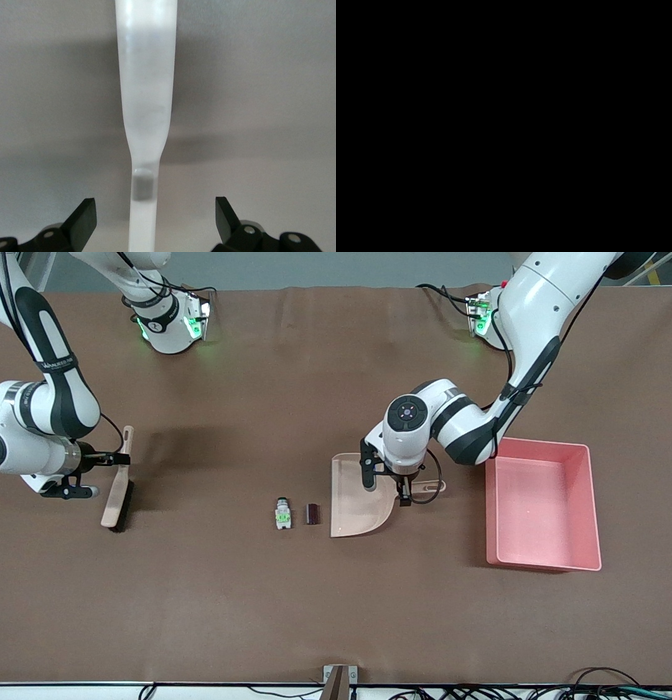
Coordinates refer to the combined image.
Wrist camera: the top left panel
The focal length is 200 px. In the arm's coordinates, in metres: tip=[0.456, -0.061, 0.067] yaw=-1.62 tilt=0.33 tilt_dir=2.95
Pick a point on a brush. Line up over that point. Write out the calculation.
Brush: at (146, 105)
Where the gripper would land: (158, 179)
Gap right in the picture ~ -0.008 m
Gap up in the picture ~ 0.072 m
Picture right, in the arm's axes = (cos(yaw), sin(yaw)) = (cos(-1.62), sin(-1.62)) = (-0.049, -0.999)
Picture up, in the arm's axes = (-sin(yaw), cos(yaw)) = (0.999, -0.049)
Move = gap right * picture right + gap up * picture up = -0.008 * (-0.049, -0.999) + 0.072 * (0.999, -0.049) = (0.072, 0.004) m
New position = tip + move = (0.456, -0.061) + (0.072, 0.004) = (0.528, -0.057) m
Distance to move = sqrt(0.072**2 + 0.004**2) = 0.072 m
Lined up before moving (within 0.02 m)? 0.072 >= 0.02, so no
